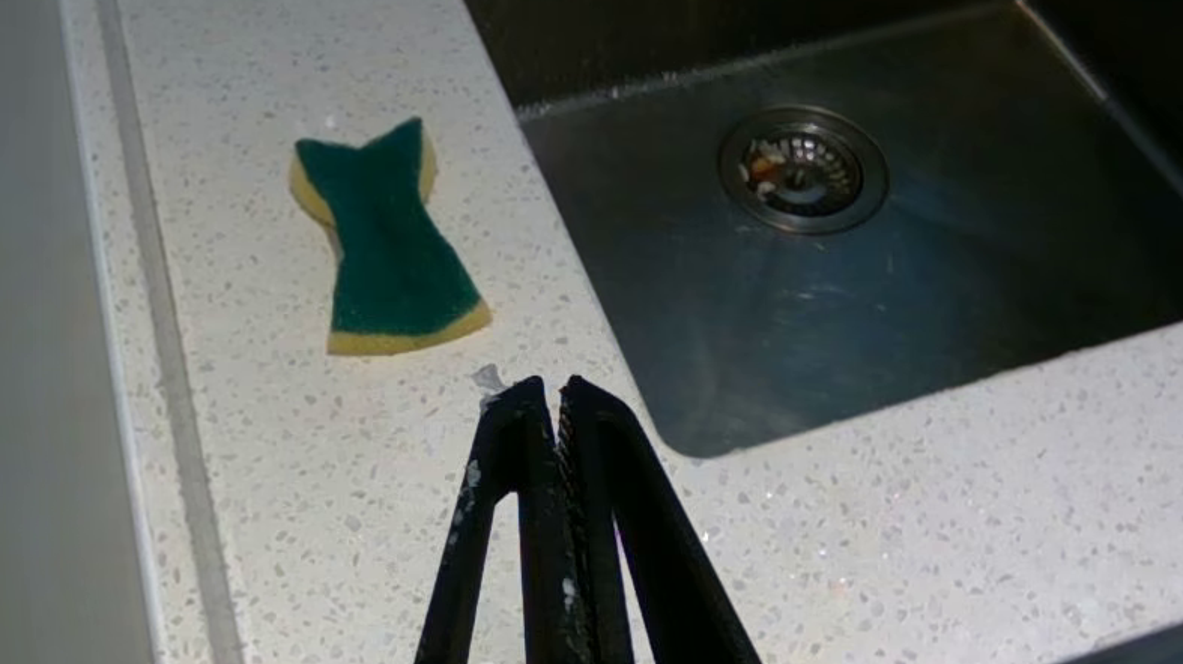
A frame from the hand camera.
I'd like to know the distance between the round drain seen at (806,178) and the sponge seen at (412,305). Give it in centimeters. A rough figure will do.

44

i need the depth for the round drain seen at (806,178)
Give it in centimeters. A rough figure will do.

68

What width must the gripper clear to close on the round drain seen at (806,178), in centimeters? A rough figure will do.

12

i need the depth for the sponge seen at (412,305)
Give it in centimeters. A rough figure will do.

35

